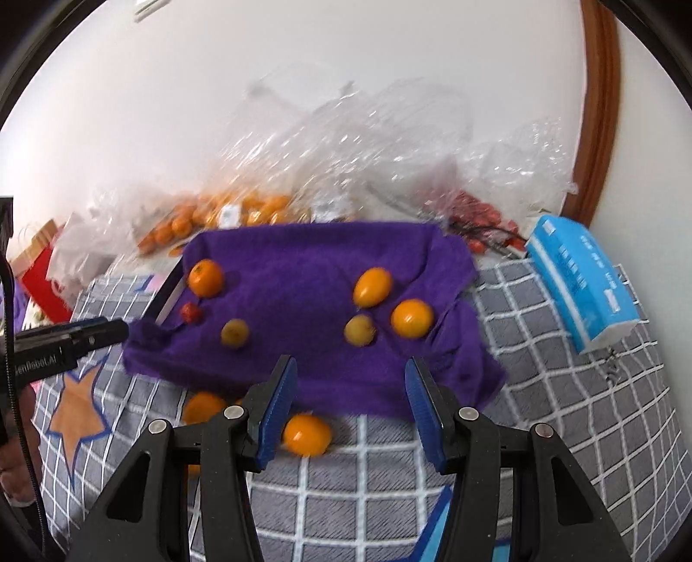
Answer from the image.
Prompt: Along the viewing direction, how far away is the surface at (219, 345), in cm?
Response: 23.7 centimetres

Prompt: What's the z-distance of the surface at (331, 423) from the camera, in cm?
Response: 18.7 centimetres

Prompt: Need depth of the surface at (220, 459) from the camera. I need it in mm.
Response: 53 millimetres

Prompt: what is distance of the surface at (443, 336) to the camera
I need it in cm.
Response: 20.6 centimetres

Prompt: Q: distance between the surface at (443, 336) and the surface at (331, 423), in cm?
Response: 11.2 centimetres

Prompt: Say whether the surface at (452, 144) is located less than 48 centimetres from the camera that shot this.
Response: yep

